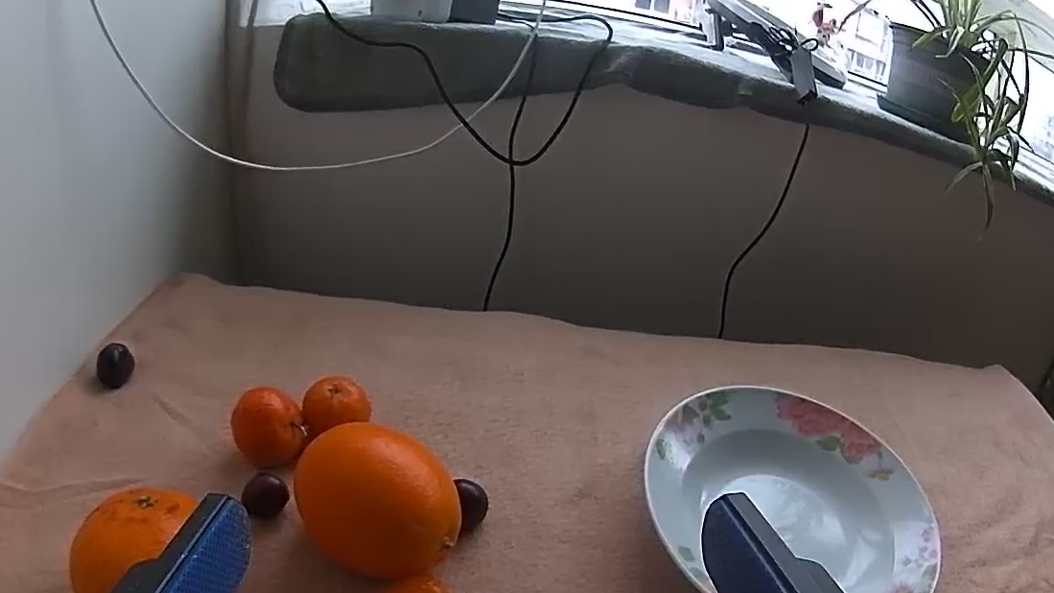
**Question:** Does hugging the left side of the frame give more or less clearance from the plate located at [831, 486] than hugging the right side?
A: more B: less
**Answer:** A: more

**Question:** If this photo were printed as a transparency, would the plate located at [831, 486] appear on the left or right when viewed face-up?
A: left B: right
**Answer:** B: right

